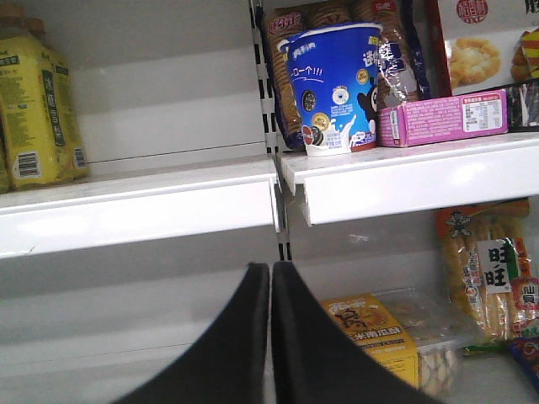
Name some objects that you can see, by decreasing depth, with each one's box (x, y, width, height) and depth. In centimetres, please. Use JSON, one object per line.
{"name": "yellow food package", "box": [436, 199, 103, 152], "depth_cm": 56.6}
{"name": "yellow food package", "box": [25, 18, 64, 161], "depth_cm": 55.5}
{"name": "white cookie box", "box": [425, 0, 114, 97], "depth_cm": 53.3}
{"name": "dark blue snack bag", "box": [401, 0, 31, 100], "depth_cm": 53.0}
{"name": "brown snack bag", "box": [264, 9, 42, 130], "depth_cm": 52.4}
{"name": "brown snack bag", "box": [350, 0, 69, 109], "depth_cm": 51.1}
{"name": "yellow food package", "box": [321, 294, 98, 94], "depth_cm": 49.8}
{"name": "yellow food package", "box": [0, 35, 72, 154], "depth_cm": 48.7}
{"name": "blue paper bucket", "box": [278, 23, 104, 133], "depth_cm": 35.9}
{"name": "pink box", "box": [378, 90, 130, 57], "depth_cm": 33.4}

